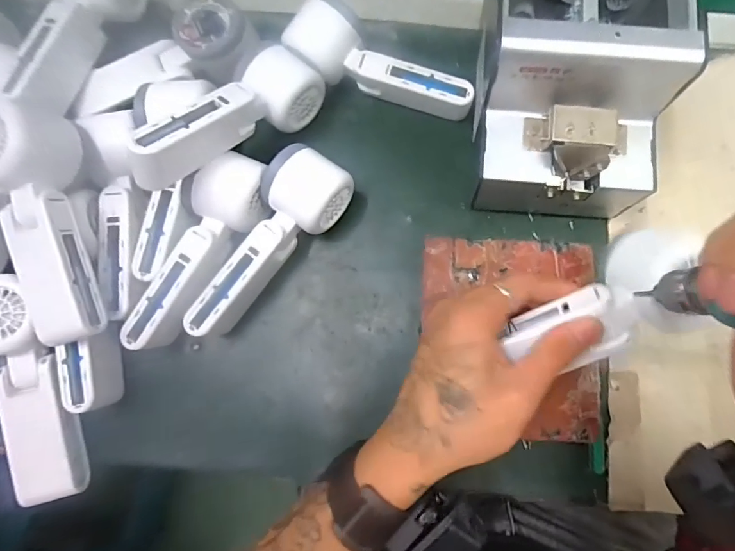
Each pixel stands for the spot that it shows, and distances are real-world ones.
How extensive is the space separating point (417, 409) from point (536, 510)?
0.312 m

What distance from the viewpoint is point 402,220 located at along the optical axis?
0.396 m

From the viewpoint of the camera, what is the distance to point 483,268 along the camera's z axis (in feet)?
1.119

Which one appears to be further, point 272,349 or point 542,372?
point 272,349

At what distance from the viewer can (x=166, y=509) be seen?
1000mm

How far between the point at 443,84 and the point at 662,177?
0.213 metres

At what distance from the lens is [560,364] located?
248 millimetres

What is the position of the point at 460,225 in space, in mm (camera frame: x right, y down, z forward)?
(82, -44, 386)

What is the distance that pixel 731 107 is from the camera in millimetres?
366

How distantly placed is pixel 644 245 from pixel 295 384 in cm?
27.8

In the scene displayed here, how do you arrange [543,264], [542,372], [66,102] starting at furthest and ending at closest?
[66,102] > [543,264] > [542,372]

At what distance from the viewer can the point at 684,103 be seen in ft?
1.219

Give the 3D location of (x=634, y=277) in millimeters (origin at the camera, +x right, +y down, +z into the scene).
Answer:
(164, 2, 261)

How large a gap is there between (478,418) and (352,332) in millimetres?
158

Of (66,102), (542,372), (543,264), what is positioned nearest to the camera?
(542,372)

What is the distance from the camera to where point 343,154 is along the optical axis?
41.1cm

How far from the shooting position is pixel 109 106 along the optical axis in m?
0.408

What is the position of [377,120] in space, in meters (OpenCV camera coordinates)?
(0.011, -0.143, 0.414)

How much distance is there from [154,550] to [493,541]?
82.8 centimetres

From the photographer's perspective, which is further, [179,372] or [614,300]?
[179,372]

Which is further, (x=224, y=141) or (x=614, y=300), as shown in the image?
(x=224, y=141)

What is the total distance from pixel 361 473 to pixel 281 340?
0.490 ft

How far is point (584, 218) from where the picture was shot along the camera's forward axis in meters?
0.373
